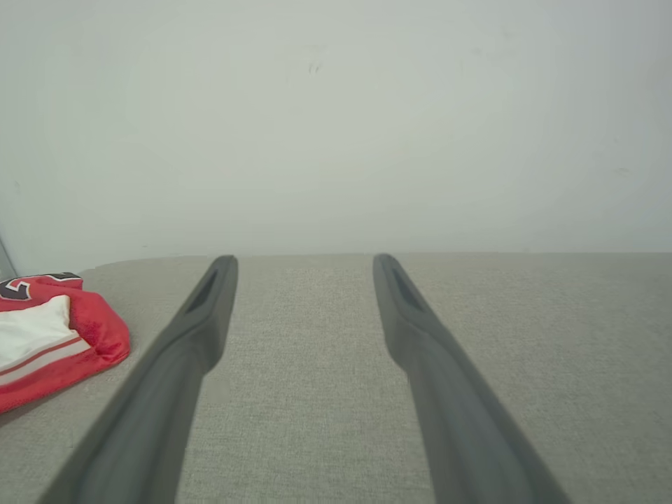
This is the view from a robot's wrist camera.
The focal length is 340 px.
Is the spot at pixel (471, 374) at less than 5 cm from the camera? No
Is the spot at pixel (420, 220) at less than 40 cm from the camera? No
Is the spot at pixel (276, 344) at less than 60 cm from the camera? Yes
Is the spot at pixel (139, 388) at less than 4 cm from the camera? No
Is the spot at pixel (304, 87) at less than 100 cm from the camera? Yes
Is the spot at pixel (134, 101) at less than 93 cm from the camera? Yes
